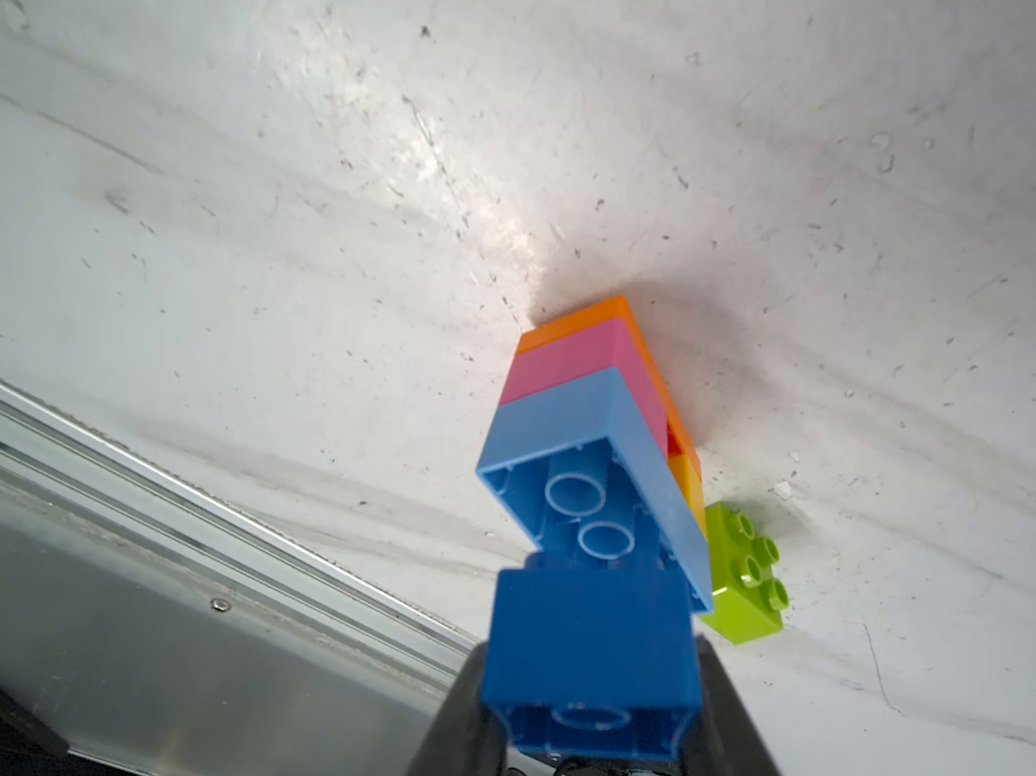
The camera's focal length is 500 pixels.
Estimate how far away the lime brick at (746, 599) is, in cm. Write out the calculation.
Actual size ≈ 4.5 cm
Edges: (745, 644), (748, 519)
Apparent size = √((748 − 745)² + (644 − 519)²) = 125 px
Distance = focal length × actual size ÷ apparent size = 500 × 4.5 ÷ 125 = 18.0 cm
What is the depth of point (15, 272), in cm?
12.5
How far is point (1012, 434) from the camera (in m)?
0.140
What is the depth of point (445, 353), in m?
0.131
